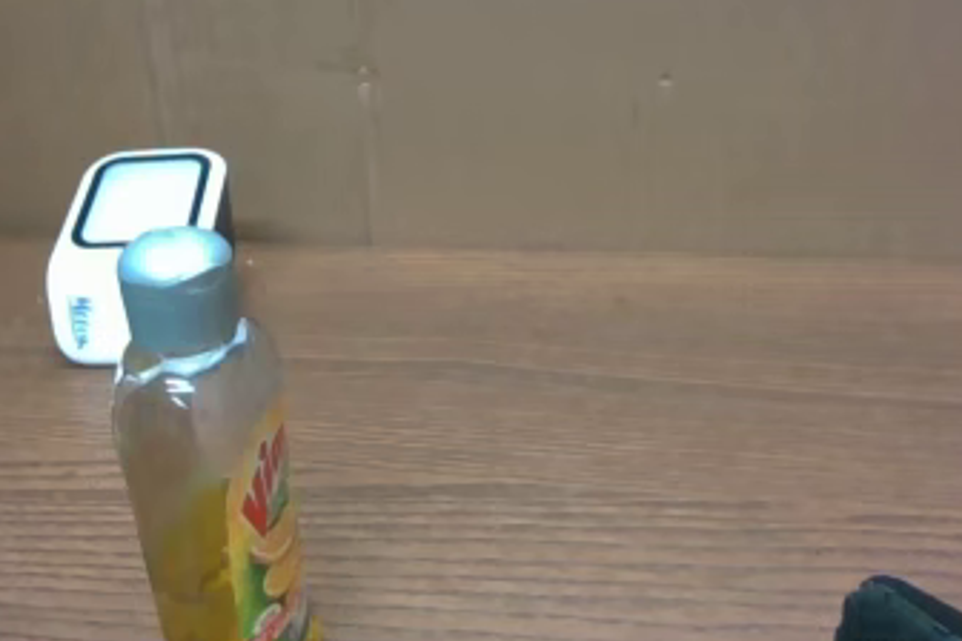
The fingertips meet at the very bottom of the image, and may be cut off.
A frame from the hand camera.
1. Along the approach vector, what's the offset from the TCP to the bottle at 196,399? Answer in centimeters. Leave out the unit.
14.1
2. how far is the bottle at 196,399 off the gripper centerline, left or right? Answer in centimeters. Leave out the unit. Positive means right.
-5.4
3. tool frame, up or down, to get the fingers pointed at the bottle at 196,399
down
